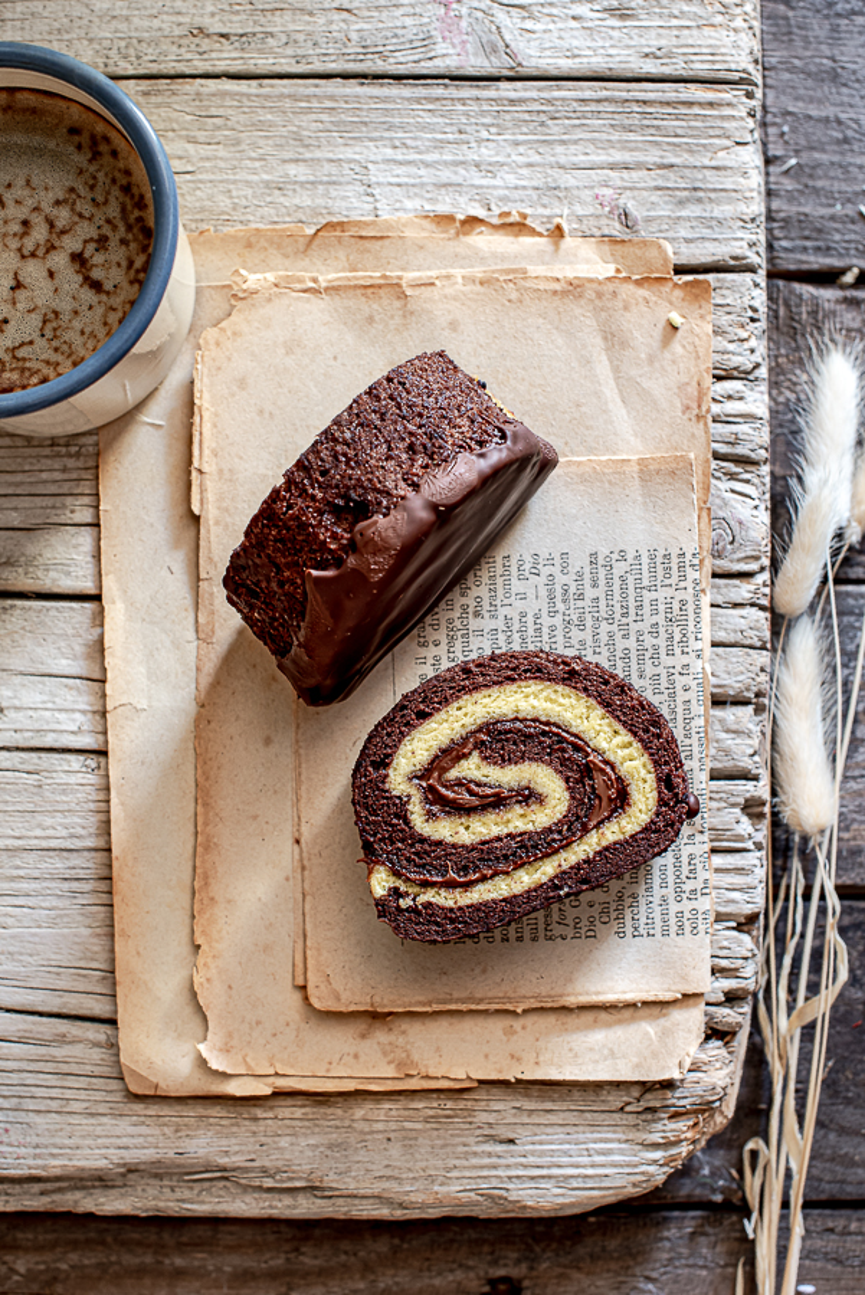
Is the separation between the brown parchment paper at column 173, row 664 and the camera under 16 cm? no
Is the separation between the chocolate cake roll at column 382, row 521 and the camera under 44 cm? yes
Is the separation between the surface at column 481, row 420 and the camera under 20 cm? no
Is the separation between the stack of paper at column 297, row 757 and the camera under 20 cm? no
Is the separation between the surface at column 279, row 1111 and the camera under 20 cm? no
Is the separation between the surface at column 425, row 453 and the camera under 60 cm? yes
